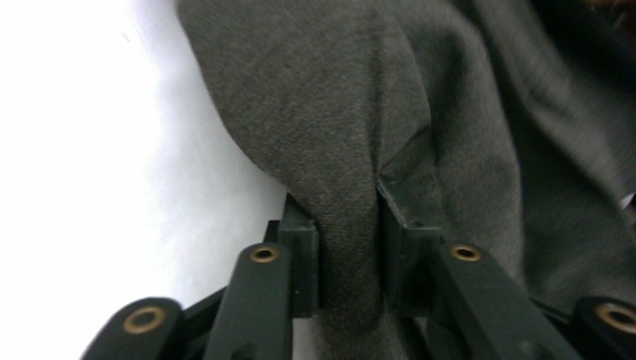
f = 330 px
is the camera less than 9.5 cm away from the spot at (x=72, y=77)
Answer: no
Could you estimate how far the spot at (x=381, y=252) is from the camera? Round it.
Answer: ~9 cm
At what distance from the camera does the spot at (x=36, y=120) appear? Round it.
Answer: ~12 cm
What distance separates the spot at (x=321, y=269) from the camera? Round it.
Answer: ~9 cm
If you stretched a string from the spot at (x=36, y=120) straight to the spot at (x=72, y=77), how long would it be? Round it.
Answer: ~2 cm
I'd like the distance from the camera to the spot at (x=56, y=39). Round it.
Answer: ~13 cm
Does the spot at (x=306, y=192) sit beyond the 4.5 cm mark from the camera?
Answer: yes
